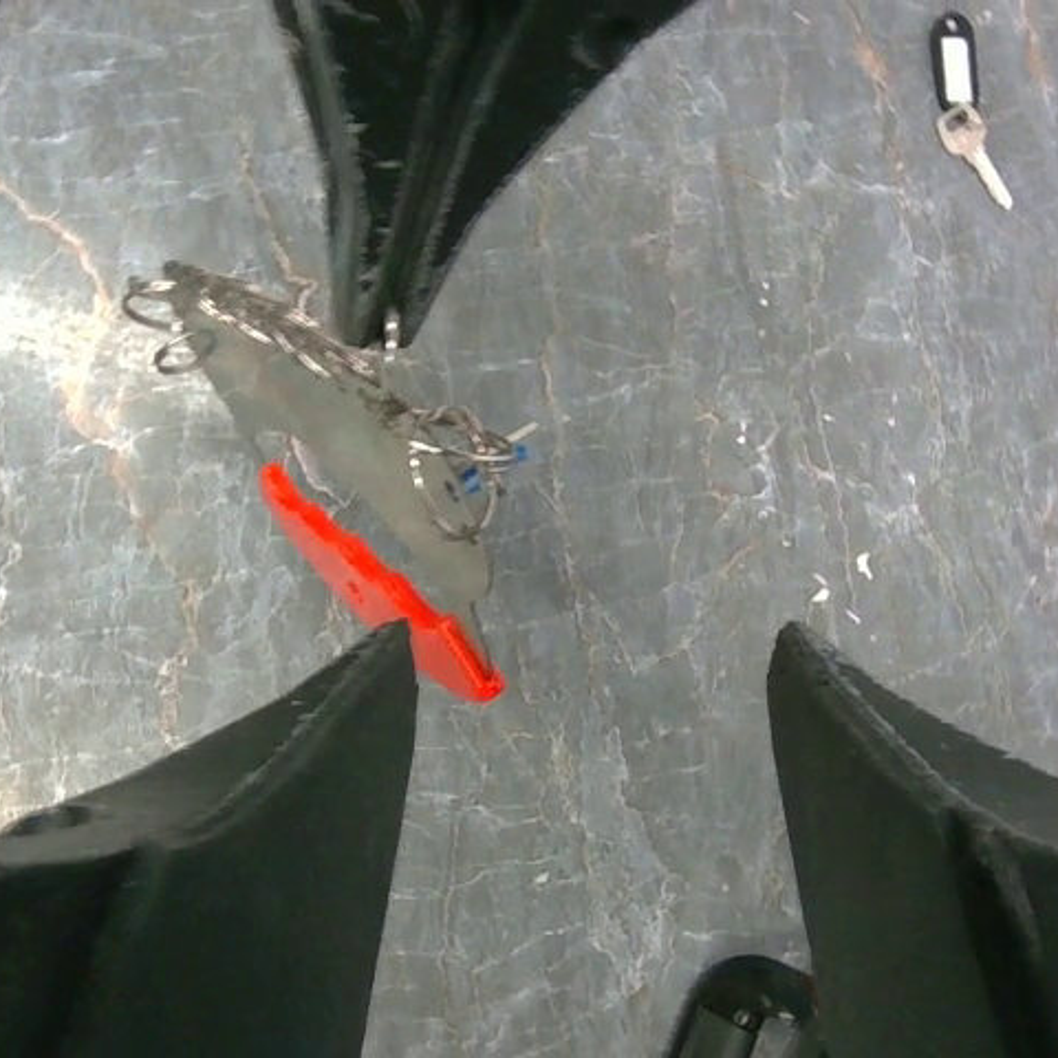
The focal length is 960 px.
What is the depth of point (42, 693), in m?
0.295
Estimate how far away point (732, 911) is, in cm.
36.6
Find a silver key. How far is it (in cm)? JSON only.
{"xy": [959, 126], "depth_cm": 44.4}
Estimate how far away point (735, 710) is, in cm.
37.5
